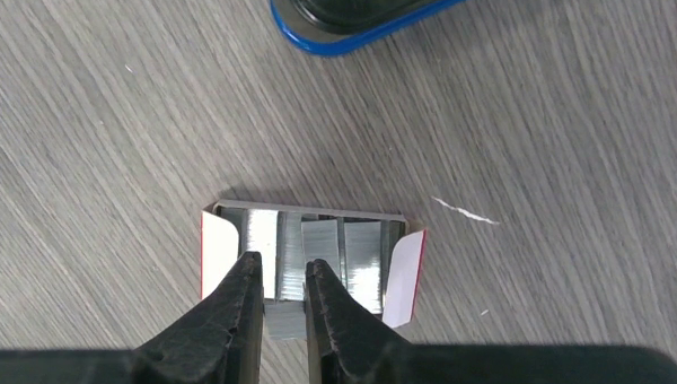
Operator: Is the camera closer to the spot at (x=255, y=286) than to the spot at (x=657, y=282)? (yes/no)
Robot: yes
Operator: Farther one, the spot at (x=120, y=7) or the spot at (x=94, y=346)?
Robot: the spot at (x=94, y=346)
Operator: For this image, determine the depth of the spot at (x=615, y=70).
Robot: roughly 166 mm
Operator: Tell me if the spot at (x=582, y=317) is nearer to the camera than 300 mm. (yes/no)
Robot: yes
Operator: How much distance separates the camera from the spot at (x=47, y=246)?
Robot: roughly 180 mm
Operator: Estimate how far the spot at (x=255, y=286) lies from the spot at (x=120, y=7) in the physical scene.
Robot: roughly 107 mm
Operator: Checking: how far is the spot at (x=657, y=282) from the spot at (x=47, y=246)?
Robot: roughly 231 mm
